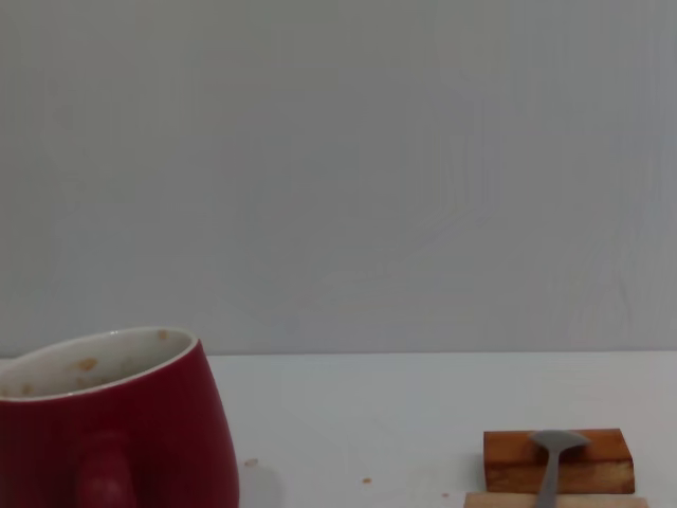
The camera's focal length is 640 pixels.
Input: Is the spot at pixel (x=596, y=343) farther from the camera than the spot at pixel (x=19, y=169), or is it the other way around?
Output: The farther one is the spot at pixel (x=19, y=169).
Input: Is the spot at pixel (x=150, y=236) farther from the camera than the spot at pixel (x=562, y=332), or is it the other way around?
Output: The farther one is the spot at pixel (x=150, y=236).
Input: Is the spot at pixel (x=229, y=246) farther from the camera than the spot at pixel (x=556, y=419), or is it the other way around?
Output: The farther one is the spot at pixel (x=229, y=246).
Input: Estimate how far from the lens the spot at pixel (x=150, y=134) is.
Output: Approximately 47.9 centimeters.
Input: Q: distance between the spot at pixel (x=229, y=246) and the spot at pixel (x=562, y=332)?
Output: Just about 24.8 centimeters.
